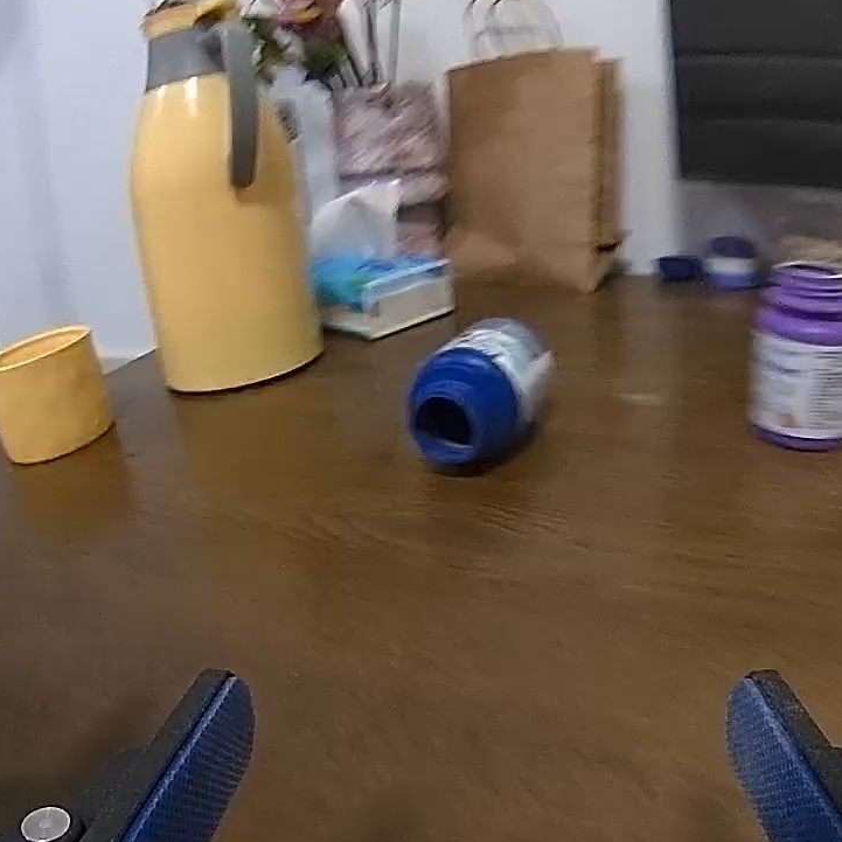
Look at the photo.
Input: Scanning this image left to right, as in English, would you reach the purple jar at (808, 327) before or after the centre? Return JSON.
Output: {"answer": "after"}
Input: If paper is unrolled rightward across the image from beyond both, which of the blue jar at (478, 396) or the purple jar at (808, 327) vanishes under it first? Return JSON.
Output: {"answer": "the blue jar"}
